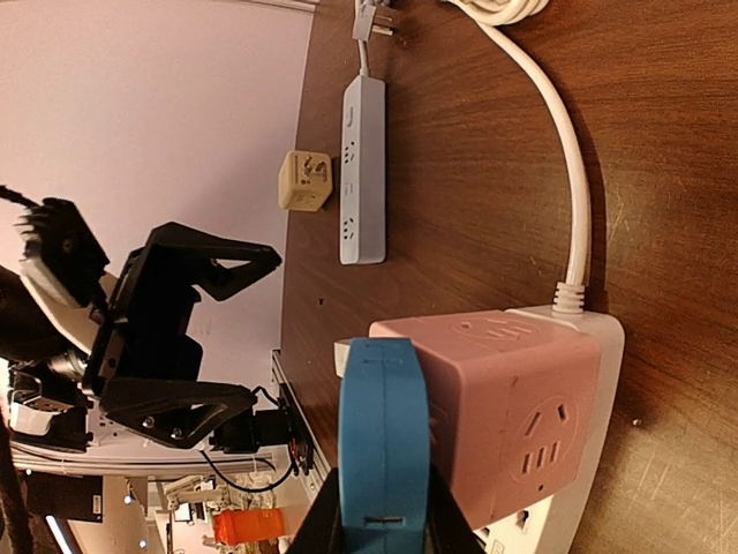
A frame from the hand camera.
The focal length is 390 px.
Need depth of the surface at (459,39) from the camera.
Answer: 0.233 m.
By how much does the camera's distance to the surface at (126,278) exceed its distance to the surface at (78,262)?
Answer: 0.042 m.
Give the depth of the surface at (224,204) relative to the camera.
Answer: 0.677 m.
Let me know the depth of the surface at (539,507).
Answer: 0.131 m.
Looking at this photo, what's the depth of the surface at (394,486)?
Answer: 0.066 m.
What is the direct line distance between the surface at (224,204) and the surface at (126,278)?
Answer: 0.514 m.
